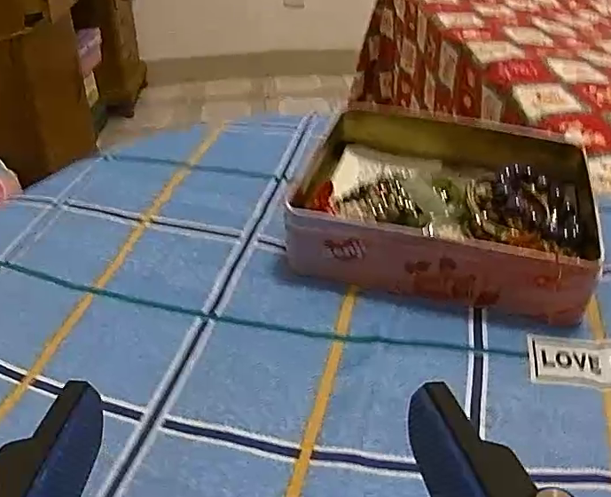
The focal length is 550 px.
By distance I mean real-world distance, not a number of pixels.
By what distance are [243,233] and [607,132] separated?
17.09 inches

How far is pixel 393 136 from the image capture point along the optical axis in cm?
44.0

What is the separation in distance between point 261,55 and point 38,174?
1.306 metres

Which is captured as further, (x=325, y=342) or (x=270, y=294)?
(x=270, y=294)

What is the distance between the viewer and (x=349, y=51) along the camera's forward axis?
7.390 ft

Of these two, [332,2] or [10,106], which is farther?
[332,2]

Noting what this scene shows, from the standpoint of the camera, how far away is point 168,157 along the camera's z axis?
0.458 meters

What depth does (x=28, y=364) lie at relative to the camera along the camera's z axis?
10.95 inches

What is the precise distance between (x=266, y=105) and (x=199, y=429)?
189.7 centimetres

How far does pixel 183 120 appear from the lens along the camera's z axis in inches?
76.86

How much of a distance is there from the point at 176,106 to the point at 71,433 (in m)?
2.101

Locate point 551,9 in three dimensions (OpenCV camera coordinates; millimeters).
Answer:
(564, -531, 1059)

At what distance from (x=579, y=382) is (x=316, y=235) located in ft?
0.584

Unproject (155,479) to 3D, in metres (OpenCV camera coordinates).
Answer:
(-0.067, 0.107, 0.229)

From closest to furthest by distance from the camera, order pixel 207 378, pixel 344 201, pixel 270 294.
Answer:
pixel 207 378
pixel 270 294
pixel 344 201

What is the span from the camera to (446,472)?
95 millimetres

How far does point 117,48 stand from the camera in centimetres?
181.4

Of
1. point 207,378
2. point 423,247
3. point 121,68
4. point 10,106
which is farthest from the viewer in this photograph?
point 121,68

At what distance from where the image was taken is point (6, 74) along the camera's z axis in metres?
1.042

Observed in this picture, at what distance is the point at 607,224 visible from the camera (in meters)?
0.371

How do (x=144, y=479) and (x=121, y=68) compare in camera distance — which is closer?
(x=144, y=479)

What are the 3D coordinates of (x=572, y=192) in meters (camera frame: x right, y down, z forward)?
(0.213, -0.044, 0.397)

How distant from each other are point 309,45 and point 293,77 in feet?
0.524
